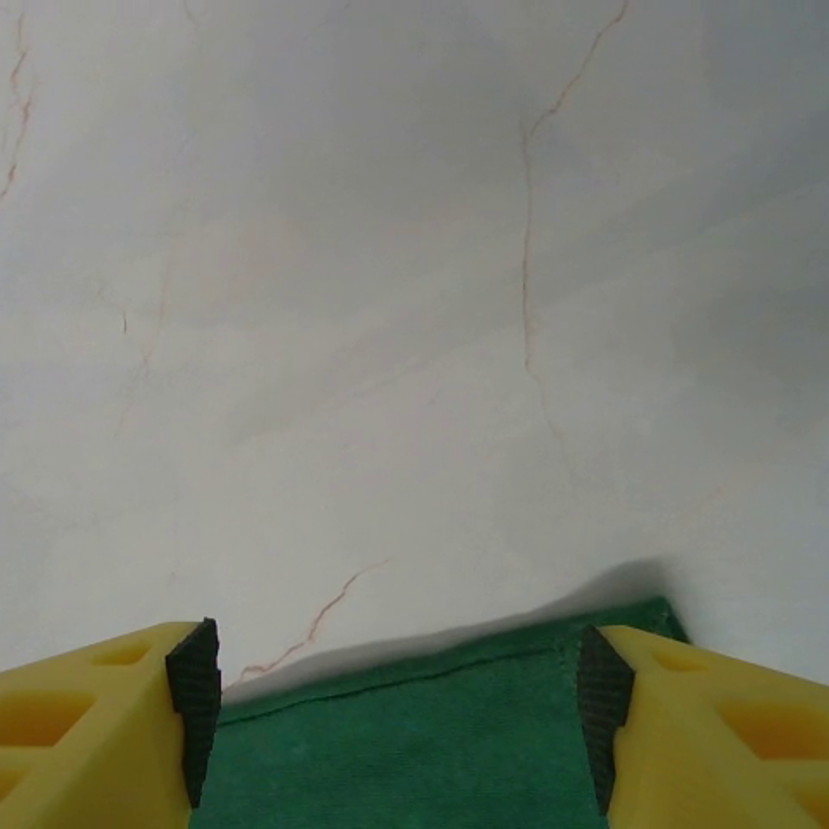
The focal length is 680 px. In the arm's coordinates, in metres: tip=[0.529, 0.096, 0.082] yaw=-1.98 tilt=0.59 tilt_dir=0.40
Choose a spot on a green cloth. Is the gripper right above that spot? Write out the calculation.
Green cloth: pixel (453, 738)
Going straight down, the gripper lands at: (524, 547)
Offset right in the image ~ -0.016 m
Offset up in the image ~ -0.048 m
Image right, in the arm's axes = (cos(yaw), sin(yaw)) = (cos(-1.98), sin(-1.98)) = (-0.398, -0.917)
Image up, in the arm's axes = (-sin(yaw), cos(yaw)) = (0.917, -0.398)
Move = offset right * image right + offset up * image up = -0.016 * (-0.398, -0.917) + (-0.048) * (0.917, -0.398) = (-0.038, 0.034) m
New position = tip + move = (0.529, 0.096) + (-0.038, 0.034) = (0.491, 0.130) m
Distance to move = sqrt((-0.038)**2 + 0.034**2) = 0.051 m
Lined up (within 0.02 m)? 0.051 >= 0.02, so no
